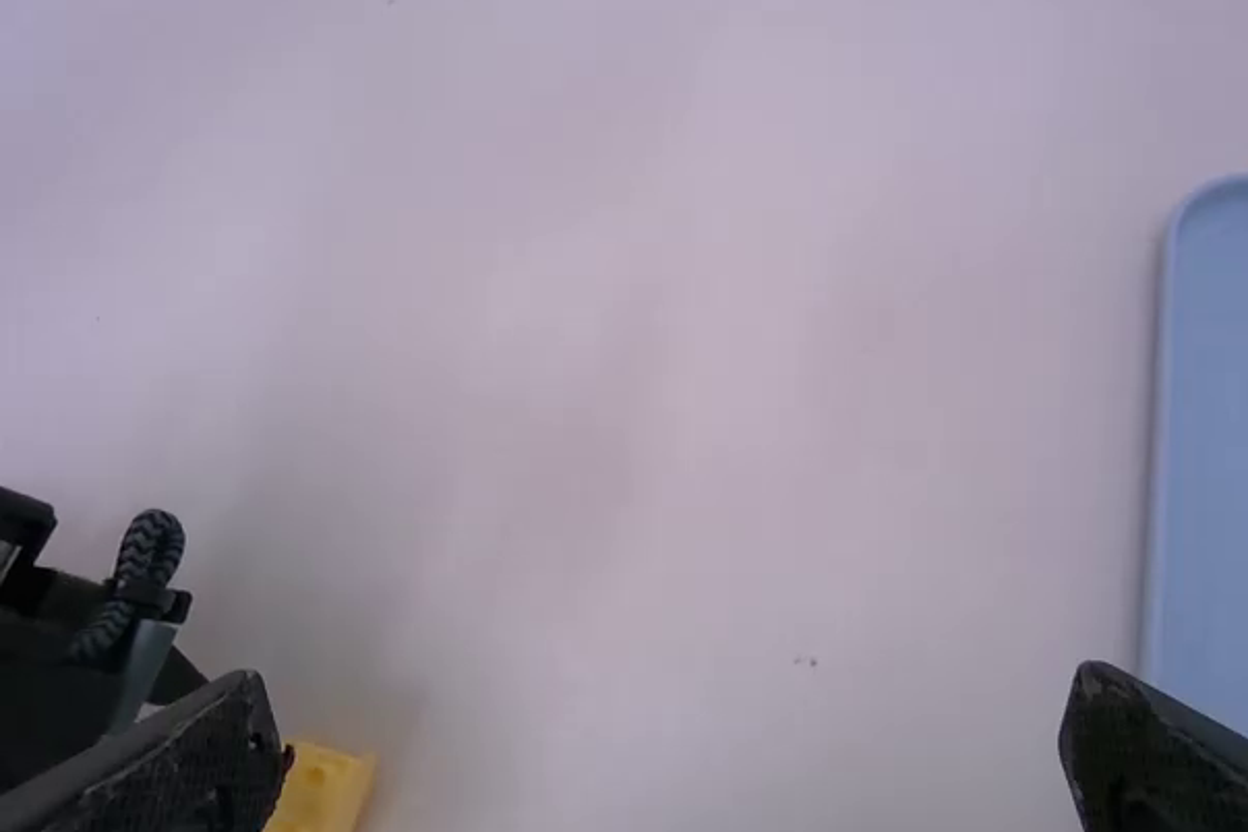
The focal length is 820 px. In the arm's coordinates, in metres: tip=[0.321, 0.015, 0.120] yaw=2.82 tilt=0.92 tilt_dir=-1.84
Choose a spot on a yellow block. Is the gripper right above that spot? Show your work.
Yellow block: pixel (317, 812)
Going straight down, the gripper lands at: (718, 779)
Error right in the picture ≈ -0.110 m
Error up in the picture ≈ -0.007 m
Picture right, in the arm's axes = (cos(yaw), sin(yaw)) = (cos(2.82), sin(2.82)) = (-0.949, 0.316)
Picture up, in the arm's axes = (-sin(yaw), cos(yaw)) = (-0.316, -0.949)
Move = error right · picture right + error up · picture up = -0.110 · (-0.949, 0.316) + (-0.007) · (-0.316, -0.949) = (0.107, -0.028) m
Goal = tip + move = (0.321, 0.015) + (0.107, -0.028) = (0.428, -0.013) m
Distance to move = √(0.107² + (-0.028)²) = 0.111 m
Lined up (within 0.02 m)? 0.111 ≥ 0.02, so no
